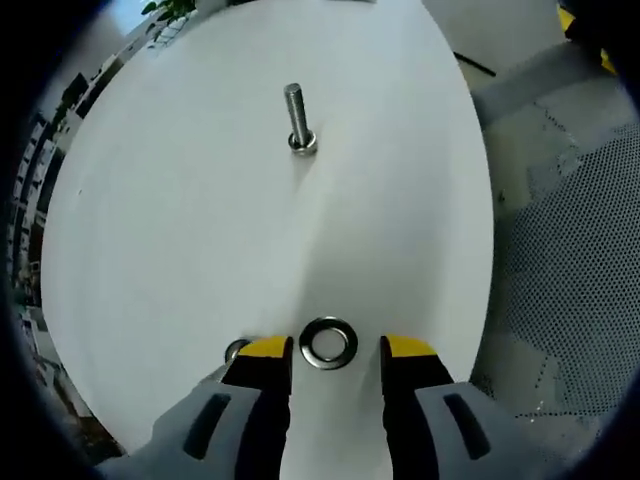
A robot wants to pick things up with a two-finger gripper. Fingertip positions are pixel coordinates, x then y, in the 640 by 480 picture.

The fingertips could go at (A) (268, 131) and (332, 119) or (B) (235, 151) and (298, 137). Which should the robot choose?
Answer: A

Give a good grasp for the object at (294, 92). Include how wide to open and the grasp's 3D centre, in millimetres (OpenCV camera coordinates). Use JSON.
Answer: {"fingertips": [[284, 143], [316, 104]], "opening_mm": 38, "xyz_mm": [-20, -78, 119]}

